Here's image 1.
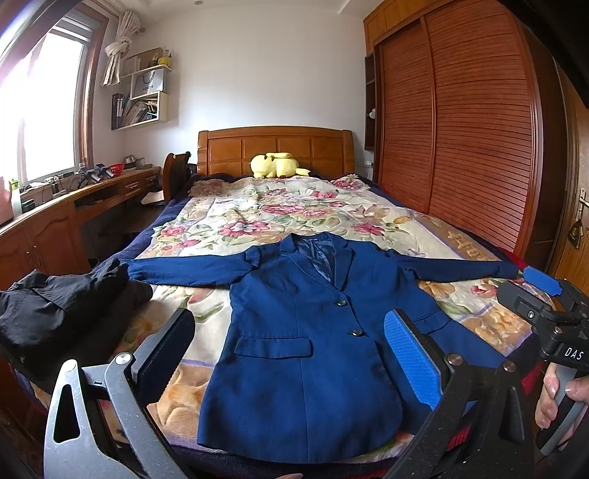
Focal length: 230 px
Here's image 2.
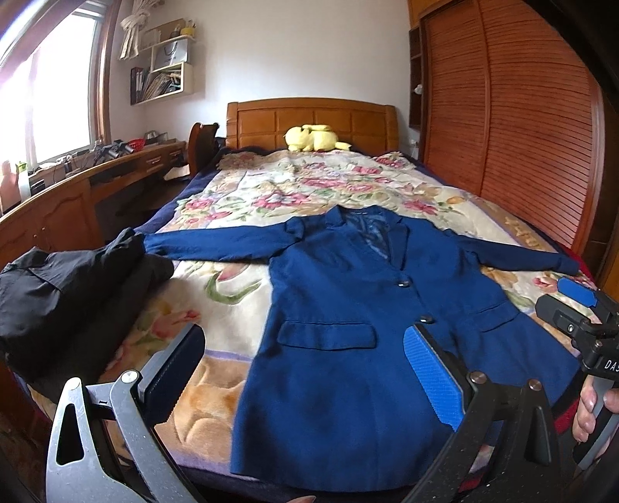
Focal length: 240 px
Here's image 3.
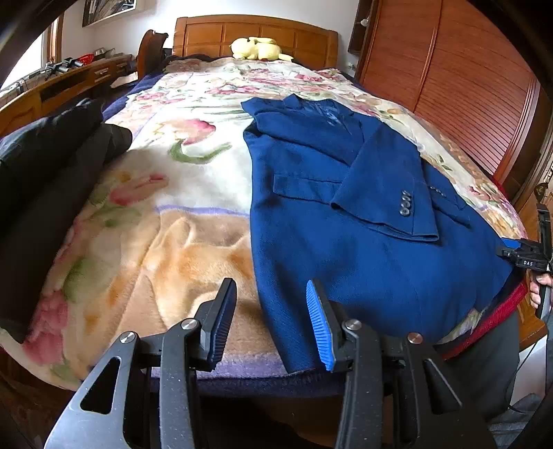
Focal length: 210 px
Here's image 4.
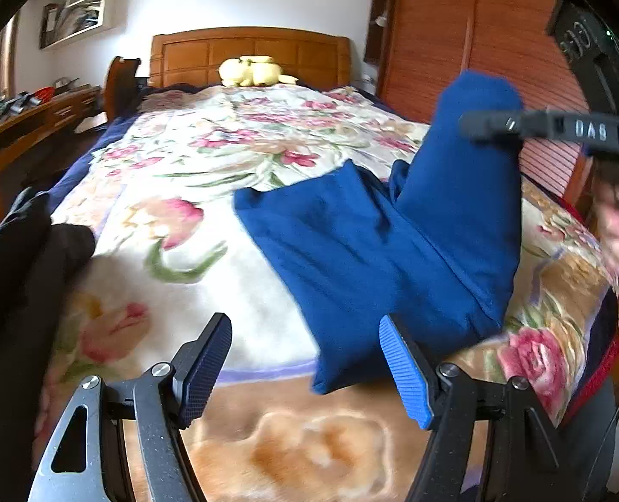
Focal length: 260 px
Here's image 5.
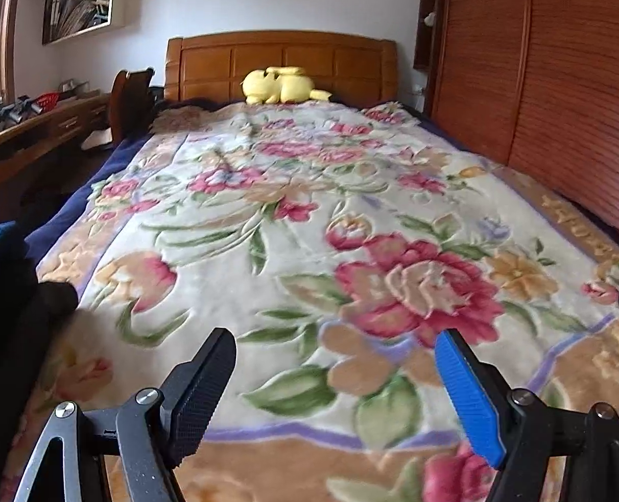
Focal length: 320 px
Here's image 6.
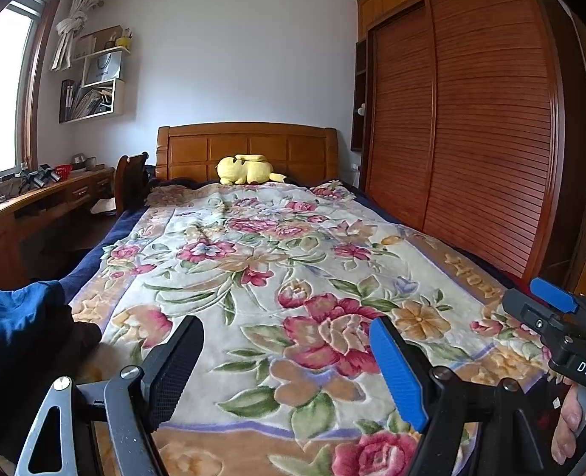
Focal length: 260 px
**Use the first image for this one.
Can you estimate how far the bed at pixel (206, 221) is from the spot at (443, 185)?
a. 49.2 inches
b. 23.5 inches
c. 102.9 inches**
a. 49.2 inches

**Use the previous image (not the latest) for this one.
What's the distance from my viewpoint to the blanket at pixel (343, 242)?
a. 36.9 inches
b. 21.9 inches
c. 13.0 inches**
b. 21.9 inches

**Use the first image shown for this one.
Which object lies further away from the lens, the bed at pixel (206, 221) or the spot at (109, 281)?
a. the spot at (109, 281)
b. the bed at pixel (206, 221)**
b. the bed at pixel (206, 221)

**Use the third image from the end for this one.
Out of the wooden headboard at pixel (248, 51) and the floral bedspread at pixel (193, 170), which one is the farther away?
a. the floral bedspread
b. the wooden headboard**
b. the wooden headboard

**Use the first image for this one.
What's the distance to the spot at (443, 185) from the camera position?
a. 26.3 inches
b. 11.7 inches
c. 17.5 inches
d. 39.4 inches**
d. 39.4 inches

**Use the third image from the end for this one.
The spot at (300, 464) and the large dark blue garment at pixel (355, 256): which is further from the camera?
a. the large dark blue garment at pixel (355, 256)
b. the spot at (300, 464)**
a. the large dark blue garment at pixel (355, 256)

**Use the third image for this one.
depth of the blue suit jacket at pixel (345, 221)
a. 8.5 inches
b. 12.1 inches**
a. 8.5 inches

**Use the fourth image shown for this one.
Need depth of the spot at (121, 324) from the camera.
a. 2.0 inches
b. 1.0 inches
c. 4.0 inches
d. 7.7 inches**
d. 7.7 inches

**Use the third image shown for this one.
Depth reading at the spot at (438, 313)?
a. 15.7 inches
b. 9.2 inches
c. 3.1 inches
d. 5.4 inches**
d. 5.4 inches

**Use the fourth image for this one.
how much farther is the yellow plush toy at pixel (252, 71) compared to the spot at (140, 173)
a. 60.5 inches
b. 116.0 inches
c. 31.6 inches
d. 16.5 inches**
c. 31.6 inches

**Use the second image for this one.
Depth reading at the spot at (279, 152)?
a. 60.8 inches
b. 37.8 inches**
a. 60.8 inches

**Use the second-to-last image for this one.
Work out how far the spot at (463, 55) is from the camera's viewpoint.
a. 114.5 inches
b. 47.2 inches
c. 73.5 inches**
b. 47.2 inches

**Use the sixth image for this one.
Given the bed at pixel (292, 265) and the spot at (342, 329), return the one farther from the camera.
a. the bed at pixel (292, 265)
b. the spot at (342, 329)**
a. the bed at pixel (292, 265)

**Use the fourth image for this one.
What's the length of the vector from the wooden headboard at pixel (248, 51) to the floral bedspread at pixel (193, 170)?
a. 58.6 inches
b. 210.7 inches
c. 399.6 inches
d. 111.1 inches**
a. 58.6 inches

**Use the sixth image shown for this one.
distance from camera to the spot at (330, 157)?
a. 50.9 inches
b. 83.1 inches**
b. 83.1 inches

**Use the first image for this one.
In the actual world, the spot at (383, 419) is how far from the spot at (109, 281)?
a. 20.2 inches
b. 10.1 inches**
a. 20.2 inches

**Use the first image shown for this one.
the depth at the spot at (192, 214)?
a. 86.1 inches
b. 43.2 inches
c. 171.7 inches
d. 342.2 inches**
b. 43.2 inches

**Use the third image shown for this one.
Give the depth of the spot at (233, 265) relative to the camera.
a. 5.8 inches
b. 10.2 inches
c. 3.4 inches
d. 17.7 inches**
a. 5.8 inches

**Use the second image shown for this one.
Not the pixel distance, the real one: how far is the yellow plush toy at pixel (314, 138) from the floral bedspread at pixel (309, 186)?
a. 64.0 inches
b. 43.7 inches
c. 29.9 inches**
c. 29.9 inches

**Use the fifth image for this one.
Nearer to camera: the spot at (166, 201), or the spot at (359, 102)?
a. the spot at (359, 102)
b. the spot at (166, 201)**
b. the spot at (166, 201)

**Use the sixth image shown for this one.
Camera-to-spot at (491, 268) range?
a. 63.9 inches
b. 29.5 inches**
b. 29.5 inches

